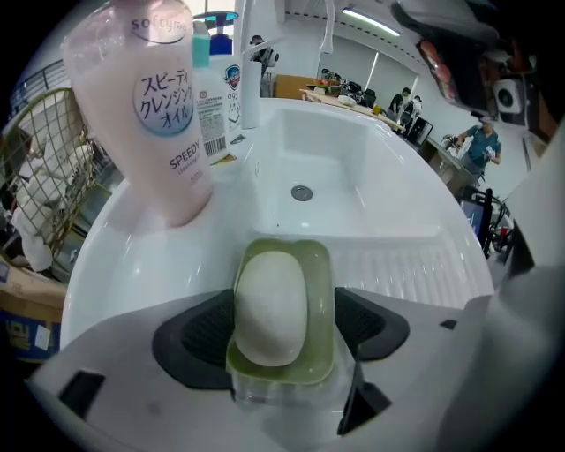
Ranking the spot at pixel (257, 207) and the white sink at (398, 168) by distance from the camera, which comes out farther?
=> white sink at (398, 168)
Tell me how far into the scene the spot at pixel (227, 198) sits, measured from the camera. (Unit: centimeters) A rough figure will do. Digits only.
=> 11
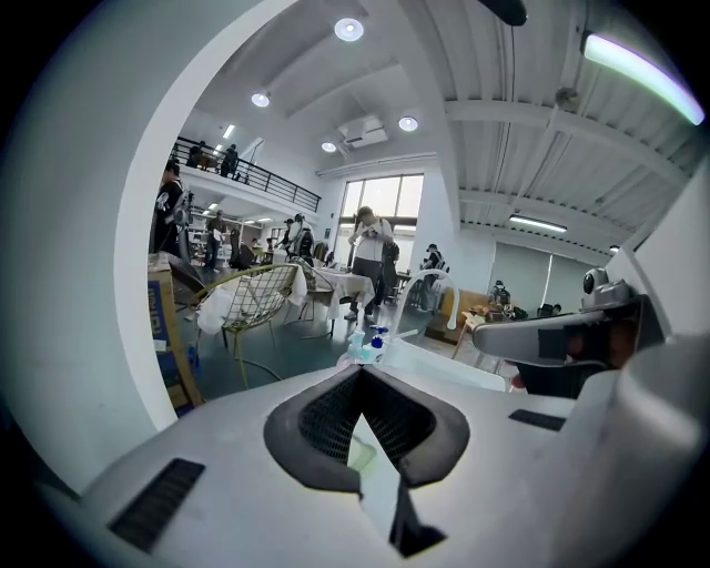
Ranking the spot at pixel (404, 403) and the spot at pixel (447, 361) by distance from the camera, which comes out farther?
=> spot at pixel (447, 361)
Tell me how far into the scene the spot at pixel (421, 326) sits, measured from the camera. (Unit: centimeters) A rough figure will do. Digits only.
=> 278
